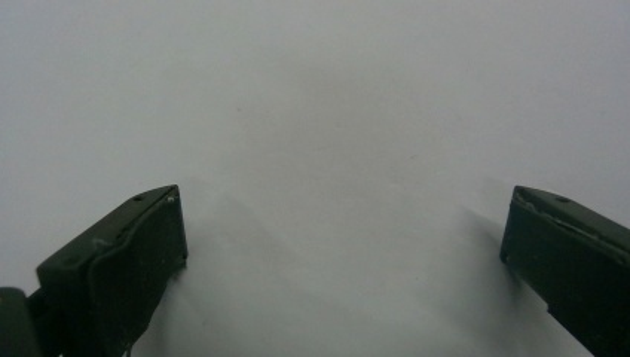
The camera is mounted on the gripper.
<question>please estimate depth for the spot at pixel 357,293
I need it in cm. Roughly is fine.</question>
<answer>The camera is 10 cm from the spot at pixel 357,293.</answer>
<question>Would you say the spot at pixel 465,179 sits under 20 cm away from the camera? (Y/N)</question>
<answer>Y</answer>
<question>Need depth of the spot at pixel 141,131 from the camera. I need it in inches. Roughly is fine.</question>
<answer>It's roughly 5 in from the lens.</answer>
